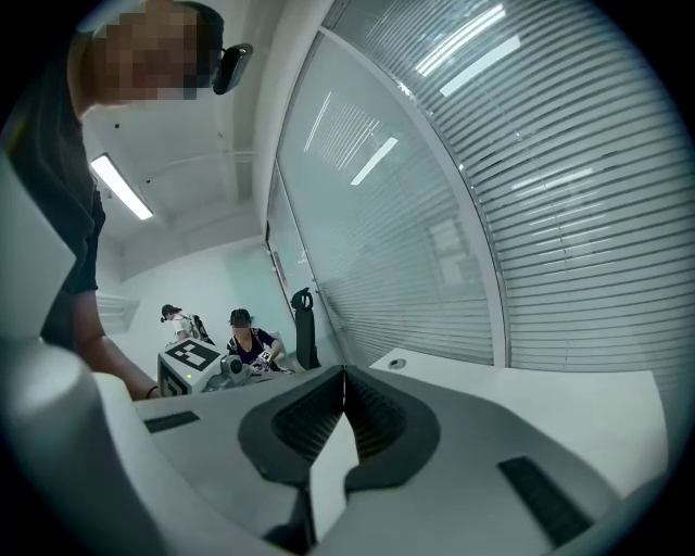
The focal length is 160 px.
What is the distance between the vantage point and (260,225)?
9.413 feet

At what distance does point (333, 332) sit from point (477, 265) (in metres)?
1.081

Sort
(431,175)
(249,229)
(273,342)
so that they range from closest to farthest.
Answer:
1. (431,175)
2. (273,342)
3. (249,229)

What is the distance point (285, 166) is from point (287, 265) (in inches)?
41.49

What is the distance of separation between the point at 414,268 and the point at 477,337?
271 millimetres

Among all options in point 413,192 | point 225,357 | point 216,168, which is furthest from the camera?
point 216,168

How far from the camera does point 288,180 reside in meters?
1.115

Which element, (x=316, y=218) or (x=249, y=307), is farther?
(x=249, y=307)

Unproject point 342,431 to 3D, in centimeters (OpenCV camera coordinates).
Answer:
(-1.2, 35.8, 30.8)

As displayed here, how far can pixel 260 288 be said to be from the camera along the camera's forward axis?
8.836 feet

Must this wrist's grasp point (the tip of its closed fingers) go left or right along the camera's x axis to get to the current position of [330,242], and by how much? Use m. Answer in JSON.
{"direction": "left", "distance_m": 0.085}

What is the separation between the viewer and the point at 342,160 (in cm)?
58.4

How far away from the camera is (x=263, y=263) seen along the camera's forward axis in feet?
9.173

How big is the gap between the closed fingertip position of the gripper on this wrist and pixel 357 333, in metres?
0.872

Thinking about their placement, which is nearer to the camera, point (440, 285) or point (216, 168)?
point (440, 285)

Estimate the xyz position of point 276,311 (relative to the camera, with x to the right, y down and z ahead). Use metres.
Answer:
(-1.270, 0.532, 2.756)

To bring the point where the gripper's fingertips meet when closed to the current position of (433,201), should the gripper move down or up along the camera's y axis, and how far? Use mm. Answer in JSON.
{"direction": "up", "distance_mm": 259}

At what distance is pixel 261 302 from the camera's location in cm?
266.2

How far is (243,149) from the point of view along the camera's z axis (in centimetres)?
180.4

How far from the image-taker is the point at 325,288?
111.5cm

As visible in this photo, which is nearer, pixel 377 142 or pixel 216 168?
pixel 377 142

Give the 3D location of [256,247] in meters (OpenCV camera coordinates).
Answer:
(-1.690, -0.638, 2.785)

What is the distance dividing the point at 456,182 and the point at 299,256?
4.062 feet

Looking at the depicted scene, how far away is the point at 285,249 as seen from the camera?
1703 mm

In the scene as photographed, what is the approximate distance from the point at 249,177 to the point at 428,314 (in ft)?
11.445

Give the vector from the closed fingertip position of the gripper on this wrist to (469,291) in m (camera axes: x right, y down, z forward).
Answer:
(0.318, -0.027, 0.255)

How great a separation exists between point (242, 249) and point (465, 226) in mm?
3232
